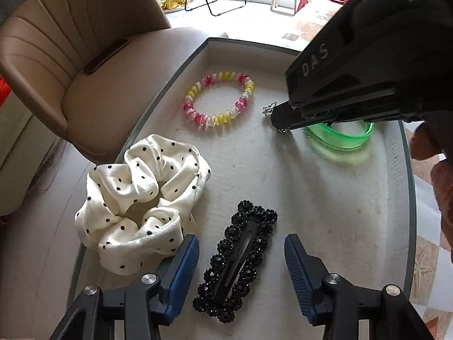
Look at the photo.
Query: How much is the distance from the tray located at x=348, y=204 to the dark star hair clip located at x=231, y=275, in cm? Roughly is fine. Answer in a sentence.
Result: The segment joining the tray located at x=348, y=204 and the dark star hair clip located at x=231, y=275 has a length of 10 centimetres.
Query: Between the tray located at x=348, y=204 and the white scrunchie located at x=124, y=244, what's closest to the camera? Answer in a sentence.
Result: Depth-wise, of the tray located at x=348, y=204 and the white scrunchie located at x=124, y=244, the nearer is the white scrunchie.
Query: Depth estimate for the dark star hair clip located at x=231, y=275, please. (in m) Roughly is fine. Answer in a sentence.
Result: The dark star hair clip located at x=231, y=275 has a depth from the camera of 0.12 metres.
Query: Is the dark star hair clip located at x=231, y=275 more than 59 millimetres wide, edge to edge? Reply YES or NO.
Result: NO
